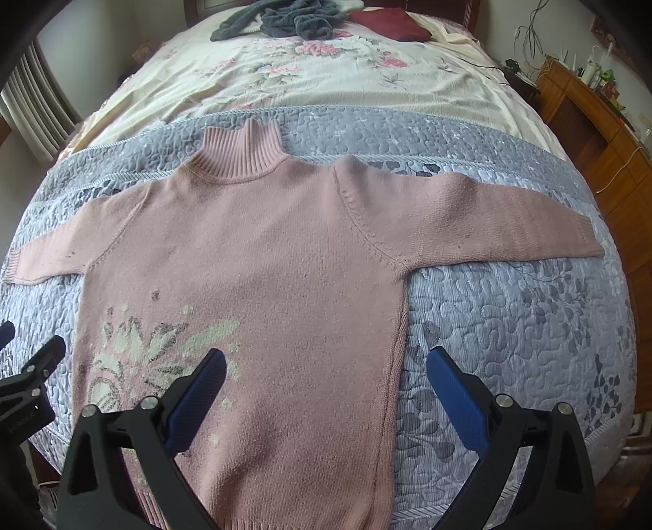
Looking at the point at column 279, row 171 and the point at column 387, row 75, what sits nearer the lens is the point at column 279, row 171.
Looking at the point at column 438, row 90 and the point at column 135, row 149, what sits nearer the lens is the point at column 135, row 149.
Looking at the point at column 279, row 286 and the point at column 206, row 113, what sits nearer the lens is the point at column 279, row 286.
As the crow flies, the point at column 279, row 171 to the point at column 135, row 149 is 34.3 centimetres.
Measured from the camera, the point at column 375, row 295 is 25.8 centimetres away.
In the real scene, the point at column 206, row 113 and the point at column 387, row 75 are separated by 46.3 centimetres, point to point.
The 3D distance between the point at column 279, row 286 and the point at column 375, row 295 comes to 10.3 centimetres.
